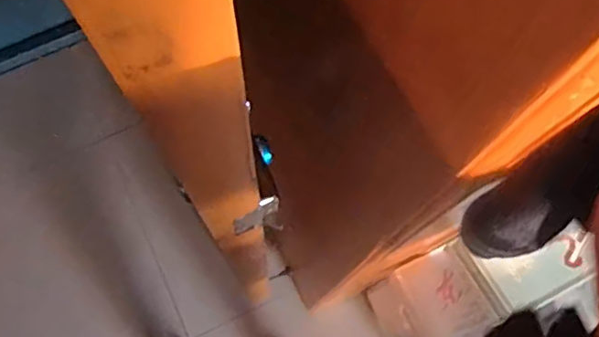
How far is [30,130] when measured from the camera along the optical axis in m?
1.494

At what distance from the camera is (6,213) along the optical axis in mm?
1466

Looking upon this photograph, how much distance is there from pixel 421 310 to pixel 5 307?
1150mm

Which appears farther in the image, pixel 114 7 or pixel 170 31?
pixel 170 31

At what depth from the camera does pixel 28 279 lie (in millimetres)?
1446

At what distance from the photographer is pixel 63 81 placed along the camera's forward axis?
4.886 feet

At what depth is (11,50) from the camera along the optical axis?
4.663ft

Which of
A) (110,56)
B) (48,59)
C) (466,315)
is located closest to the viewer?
(110,56)

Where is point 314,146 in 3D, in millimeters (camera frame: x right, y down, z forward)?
(30, -48, 1248)

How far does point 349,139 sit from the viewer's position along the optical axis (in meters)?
1.243

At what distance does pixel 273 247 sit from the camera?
1.325m

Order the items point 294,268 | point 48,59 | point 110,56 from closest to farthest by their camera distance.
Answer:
1. point 110,56
2. point 294,268
3. point 48,59

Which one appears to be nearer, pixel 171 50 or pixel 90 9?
pixel 90 9

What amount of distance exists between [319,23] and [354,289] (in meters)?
0.604

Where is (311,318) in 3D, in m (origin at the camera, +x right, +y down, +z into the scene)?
(0.025, 0.349, 1.338)

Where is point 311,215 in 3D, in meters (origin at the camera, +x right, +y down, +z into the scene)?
(0.025, 0.108, 1.301)

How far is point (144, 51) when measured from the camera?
19.0cm

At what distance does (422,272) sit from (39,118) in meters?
1.178

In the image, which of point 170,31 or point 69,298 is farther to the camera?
point 69,298

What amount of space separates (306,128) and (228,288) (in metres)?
0.432

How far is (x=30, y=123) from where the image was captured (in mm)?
1485

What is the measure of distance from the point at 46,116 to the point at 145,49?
1448 mm

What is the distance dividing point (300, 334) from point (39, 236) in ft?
2.416
